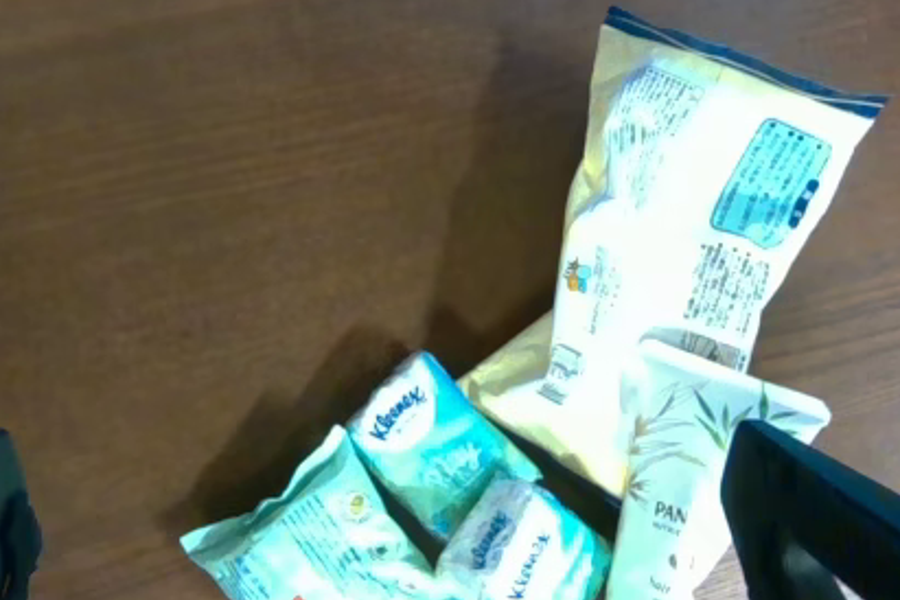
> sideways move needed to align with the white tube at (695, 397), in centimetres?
Around 13.5 centimetres to the right.
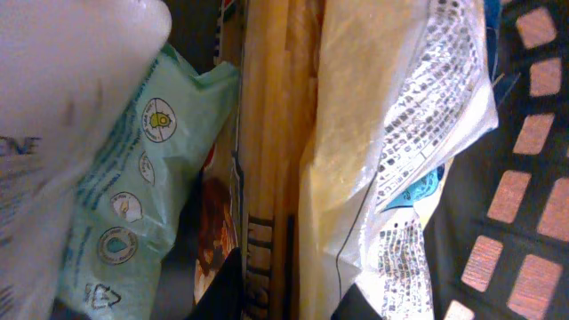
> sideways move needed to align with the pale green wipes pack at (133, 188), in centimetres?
Around 5.2 centimetres to the left.
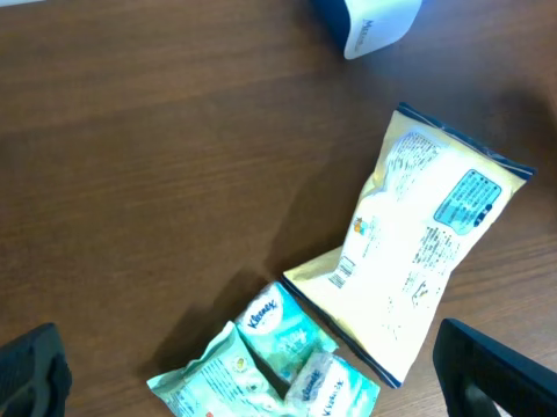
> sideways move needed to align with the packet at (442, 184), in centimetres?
Around 16.9 centimetres to the right.
